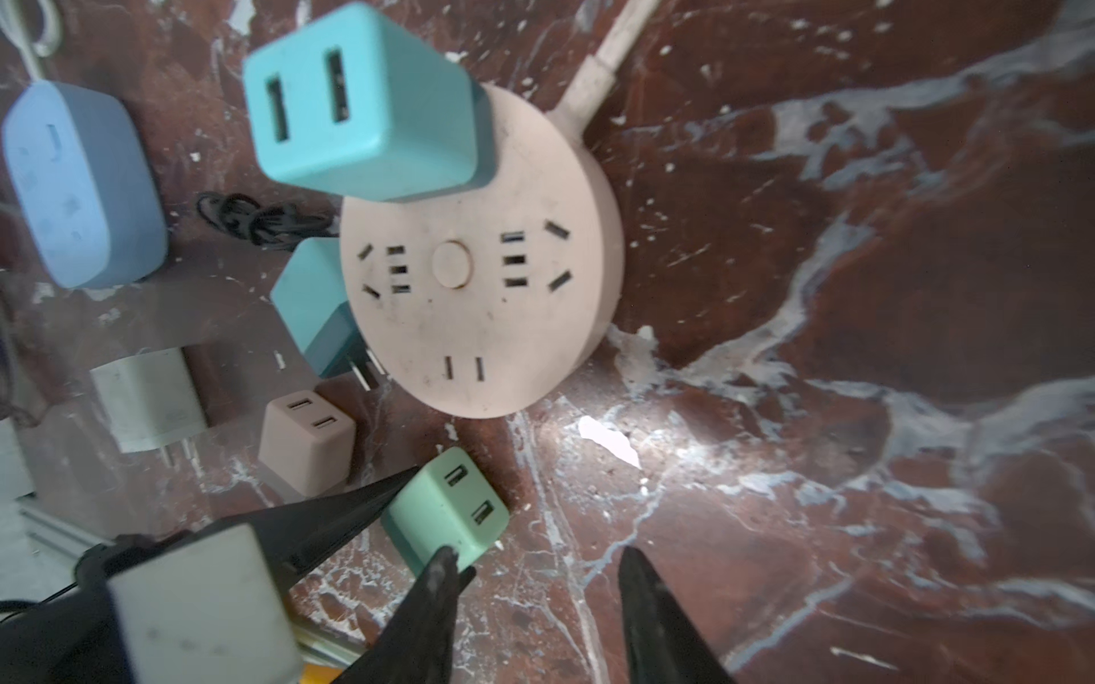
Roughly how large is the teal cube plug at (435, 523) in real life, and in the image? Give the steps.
Actual size: about 4.9 cm
Edges: (398, 551), (489, 485)
Apparent size = sqrt((489 - 398)^2 + (551 - 485)^2) = 112 px
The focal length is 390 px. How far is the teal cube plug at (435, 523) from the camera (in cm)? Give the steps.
Depth = focal length * actual size / apparent size = 390 * 4.9 / 112 = 17.1 cm
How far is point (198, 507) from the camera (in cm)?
30.1
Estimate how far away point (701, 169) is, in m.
0.12
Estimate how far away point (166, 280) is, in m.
0.25
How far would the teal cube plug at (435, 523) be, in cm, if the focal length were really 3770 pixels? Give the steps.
Depth = focal length * actual size / apparent size = 3770 * 4.9 / 112 = 164.9 cm
